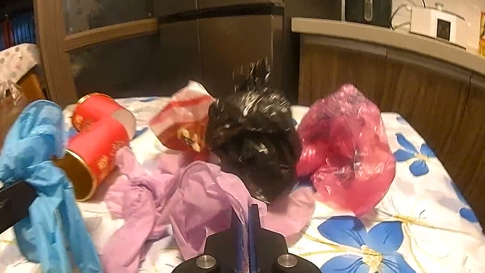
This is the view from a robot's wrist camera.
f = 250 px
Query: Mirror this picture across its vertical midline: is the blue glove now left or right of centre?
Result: right
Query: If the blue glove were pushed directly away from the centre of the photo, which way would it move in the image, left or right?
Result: left
